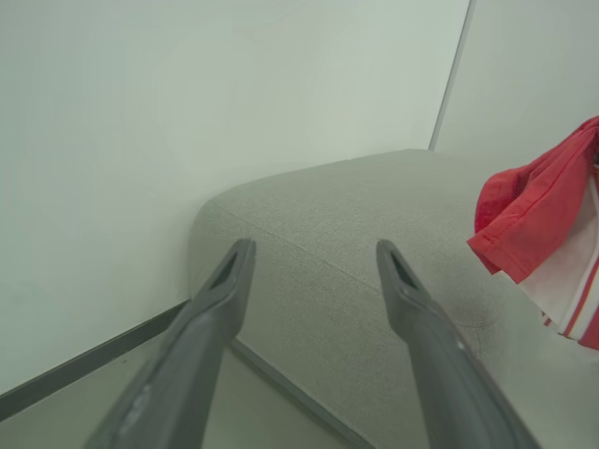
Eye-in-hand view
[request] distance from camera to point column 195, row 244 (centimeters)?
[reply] about 57.0 centimeters
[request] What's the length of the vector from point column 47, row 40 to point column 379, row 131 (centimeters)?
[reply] about 96.4 centimeters
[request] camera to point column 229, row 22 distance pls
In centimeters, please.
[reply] about 53.6 centimeters
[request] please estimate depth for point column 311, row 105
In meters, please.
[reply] about 0.780 meters
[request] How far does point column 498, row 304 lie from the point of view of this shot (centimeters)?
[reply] about 37.9 centimeters
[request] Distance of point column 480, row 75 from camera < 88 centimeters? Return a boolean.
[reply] false
